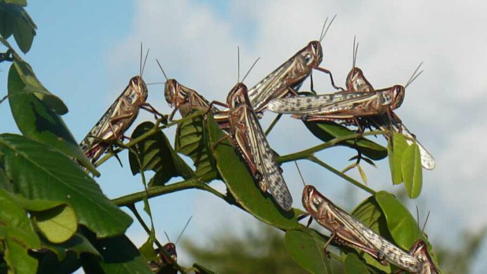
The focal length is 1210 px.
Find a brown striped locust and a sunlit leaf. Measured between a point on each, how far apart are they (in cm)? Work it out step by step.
Brown striped locust: at (255, 145), depth: about 55.6 cm
Sunlit leaf: at (248, 184), depth: about 52.4 cm
Difference in the image plane: about 1.7 cm
Depth difference = 55.6 - 52.4 = 3.2 cm
Straight-line distance = sqrt(difference in the image plane^2 + depth difference^2) = sqrt(1.7^2 + 3.2^2) = 3.6 cm
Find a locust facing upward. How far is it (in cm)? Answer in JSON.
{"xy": [383, 119], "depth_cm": 61.7}
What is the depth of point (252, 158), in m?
0.527
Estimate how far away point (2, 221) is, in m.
0.379
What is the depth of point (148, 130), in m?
0.543
